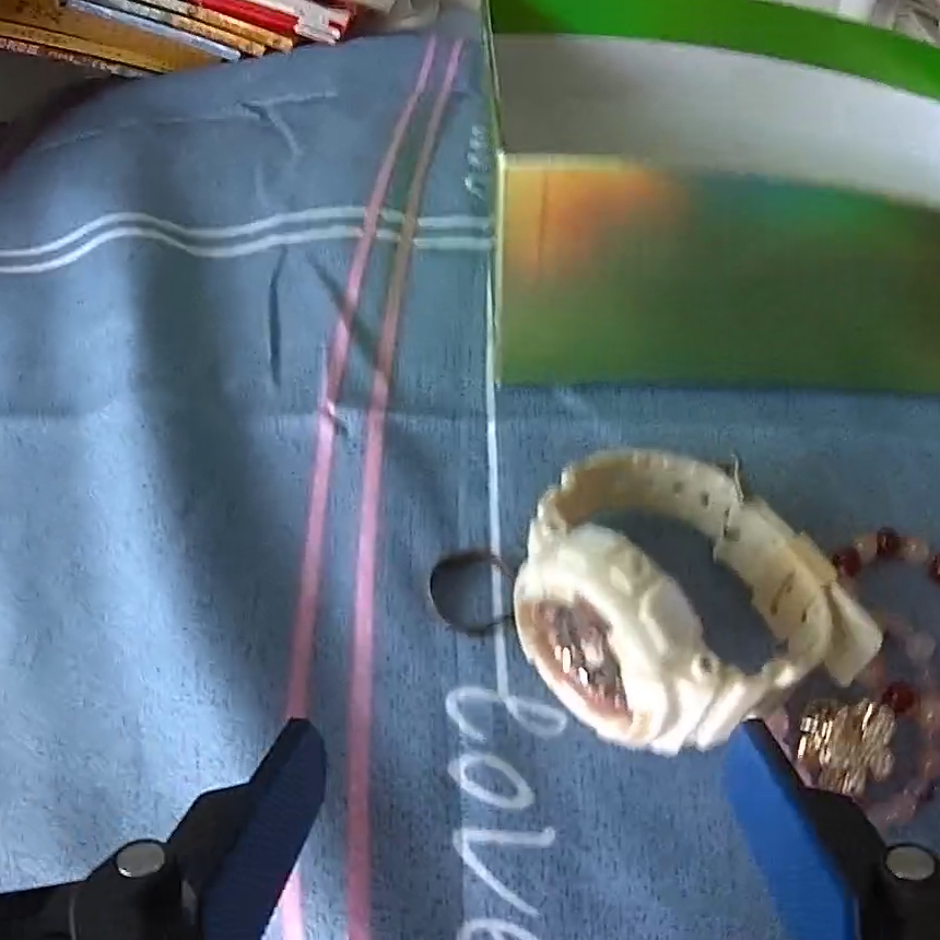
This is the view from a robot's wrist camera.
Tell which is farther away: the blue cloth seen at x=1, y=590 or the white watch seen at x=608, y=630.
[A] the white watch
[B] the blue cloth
B
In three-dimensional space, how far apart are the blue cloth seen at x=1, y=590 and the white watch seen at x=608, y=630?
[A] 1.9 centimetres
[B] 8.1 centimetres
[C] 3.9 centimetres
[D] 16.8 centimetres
D
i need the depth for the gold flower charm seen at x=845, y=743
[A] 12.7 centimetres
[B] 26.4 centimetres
A
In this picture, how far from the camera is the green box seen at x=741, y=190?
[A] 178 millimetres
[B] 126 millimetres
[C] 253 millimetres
B
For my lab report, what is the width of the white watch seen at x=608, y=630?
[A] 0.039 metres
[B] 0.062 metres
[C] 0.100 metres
B
